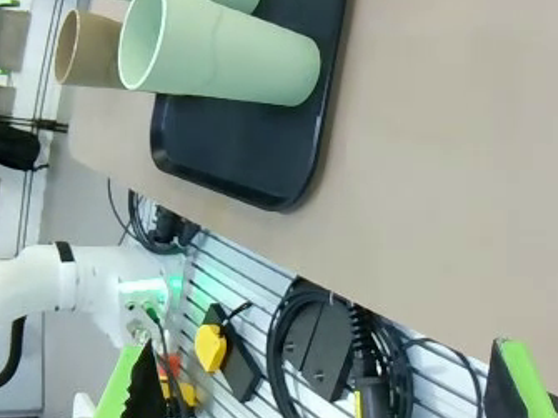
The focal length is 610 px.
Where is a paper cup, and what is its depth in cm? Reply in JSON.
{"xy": [185, 45], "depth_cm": 43.2}
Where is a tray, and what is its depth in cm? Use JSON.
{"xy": [249, 152], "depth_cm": 60.7}
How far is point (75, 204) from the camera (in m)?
3.730
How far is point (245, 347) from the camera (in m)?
0.830
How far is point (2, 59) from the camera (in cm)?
386.3
